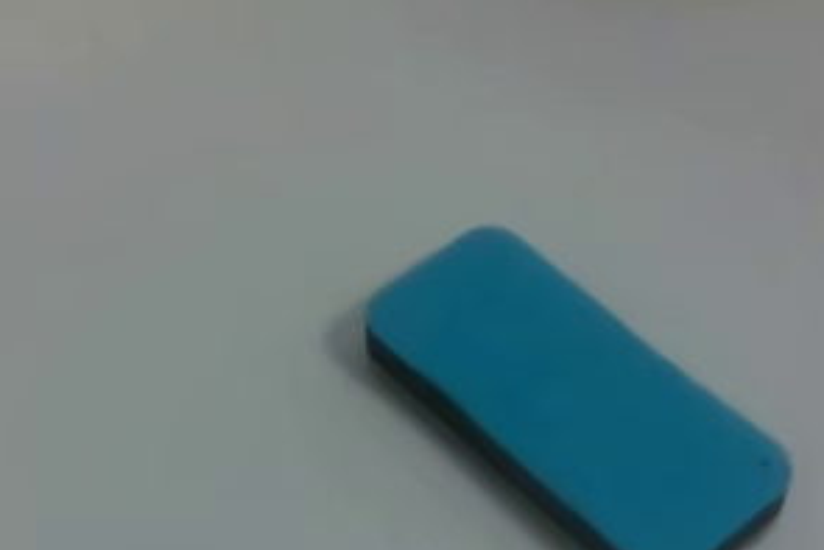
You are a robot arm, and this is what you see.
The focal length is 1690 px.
What's the real length of the eraser, longest dimension?
Answer: 10.5cm.
please estimate depth for the eraser
Answer: 38.7cm.
